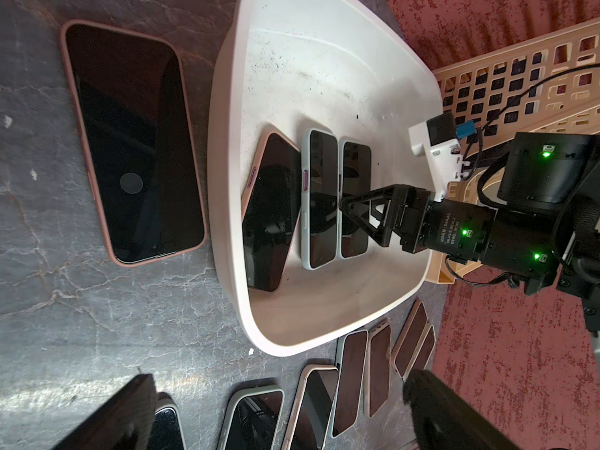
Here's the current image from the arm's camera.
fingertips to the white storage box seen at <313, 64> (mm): 306
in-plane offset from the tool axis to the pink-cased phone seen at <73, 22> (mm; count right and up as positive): [-129, 124]
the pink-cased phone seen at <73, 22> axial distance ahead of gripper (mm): 139
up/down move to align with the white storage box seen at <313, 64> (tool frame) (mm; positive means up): 113
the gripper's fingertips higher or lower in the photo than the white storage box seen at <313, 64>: lower
